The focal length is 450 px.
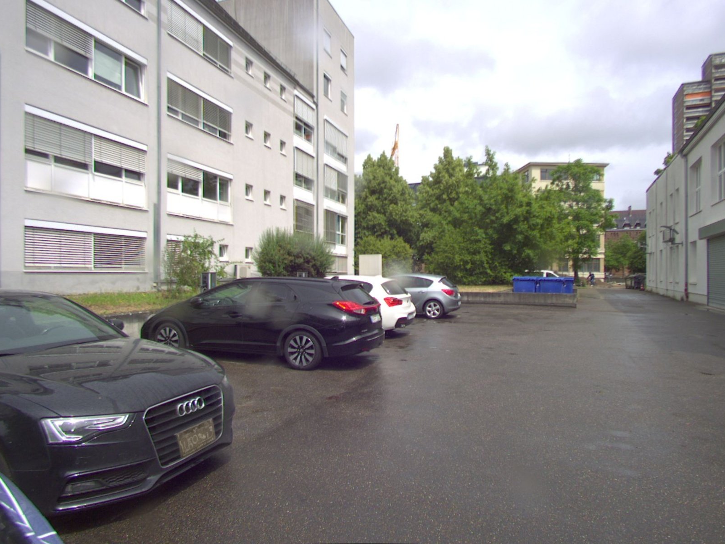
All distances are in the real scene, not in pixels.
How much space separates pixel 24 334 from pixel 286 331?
3.36 metres

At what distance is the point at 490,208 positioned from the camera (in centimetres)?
2747

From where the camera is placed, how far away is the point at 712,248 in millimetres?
21205

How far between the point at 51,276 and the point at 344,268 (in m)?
22.6

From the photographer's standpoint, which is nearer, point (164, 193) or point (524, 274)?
point (164, 193)

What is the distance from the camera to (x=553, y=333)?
470 inches

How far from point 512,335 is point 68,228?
13123 millimetres

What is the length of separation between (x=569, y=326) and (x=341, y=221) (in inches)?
908

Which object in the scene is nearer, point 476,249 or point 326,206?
point 476,249

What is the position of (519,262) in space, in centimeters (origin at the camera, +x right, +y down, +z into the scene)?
(1097, -62, 3134)

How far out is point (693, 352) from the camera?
28.5 ft

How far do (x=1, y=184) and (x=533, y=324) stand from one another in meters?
15.1

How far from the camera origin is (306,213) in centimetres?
2861

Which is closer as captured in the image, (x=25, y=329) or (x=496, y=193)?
(x=25, y=329)

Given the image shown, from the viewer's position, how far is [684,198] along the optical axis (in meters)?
26.1

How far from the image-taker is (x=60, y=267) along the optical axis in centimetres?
1350

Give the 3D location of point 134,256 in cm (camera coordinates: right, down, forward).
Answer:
(-971, -63, 1938)

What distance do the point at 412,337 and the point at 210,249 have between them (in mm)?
8939

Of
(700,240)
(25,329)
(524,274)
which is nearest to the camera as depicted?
(25,329)

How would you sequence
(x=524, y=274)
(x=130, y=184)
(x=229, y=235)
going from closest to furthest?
(x=130, y=184), (x=229, y=235), (x=524, y=274)

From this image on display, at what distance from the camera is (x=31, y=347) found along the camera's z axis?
4641 millimetres

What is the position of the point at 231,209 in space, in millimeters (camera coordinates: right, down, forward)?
(-6166, -2866, 21401)

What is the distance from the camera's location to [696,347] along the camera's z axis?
9.23 meters
